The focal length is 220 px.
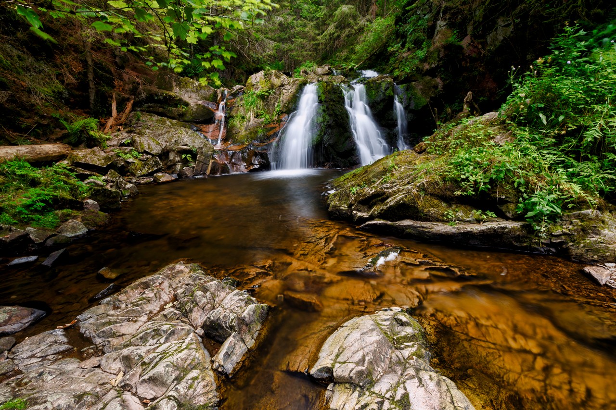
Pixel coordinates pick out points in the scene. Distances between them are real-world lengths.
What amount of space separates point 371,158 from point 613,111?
26.2ft

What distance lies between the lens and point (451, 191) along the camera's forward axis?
3742mm

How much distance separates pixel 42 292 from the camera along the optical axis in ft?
9.39

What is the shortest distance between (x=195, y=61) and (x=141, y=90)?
12302 millimetres

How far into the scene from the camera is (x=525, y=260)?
2957mm

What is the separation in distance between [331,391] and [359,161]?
1019 centimetres

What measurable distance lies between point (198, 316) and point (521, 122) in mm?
5992

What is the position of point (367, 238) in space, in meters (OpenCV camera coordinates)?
(1.07, 0.60, 3.87)

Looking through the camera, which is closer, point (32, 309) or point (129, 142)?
point (32, 309)

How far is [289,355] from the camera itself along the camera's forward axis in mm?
1992

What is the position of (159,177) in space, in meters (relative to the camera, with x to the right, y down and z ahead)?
(-6.08, -1.12, 8.86)

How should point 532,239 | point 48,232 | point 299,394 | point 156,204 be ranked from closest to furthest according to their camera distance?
point 299,394, point 532,239, point 48,232, point 156,204

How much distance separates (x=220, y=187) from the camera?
319 inches

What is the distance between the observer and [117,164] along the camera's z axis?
810 cm

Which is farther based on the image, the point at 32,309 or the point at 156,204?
the point at 156,204

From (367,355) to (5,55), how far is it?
40.1 ft

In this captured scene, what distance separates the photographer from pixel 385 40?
14.8m

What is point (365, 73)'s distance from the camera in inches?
581

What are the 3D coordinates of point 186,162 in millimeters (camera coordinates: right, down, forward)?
(-5638, -1957, 10000)

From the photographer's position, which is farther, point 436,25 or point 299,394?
point 436,25

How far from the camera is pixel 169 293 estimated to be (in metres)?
2.68

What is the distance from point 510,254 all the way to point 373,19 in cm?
2285

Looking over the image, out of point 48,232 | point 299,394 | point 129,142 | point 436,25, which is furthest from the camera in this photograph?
point 436,25
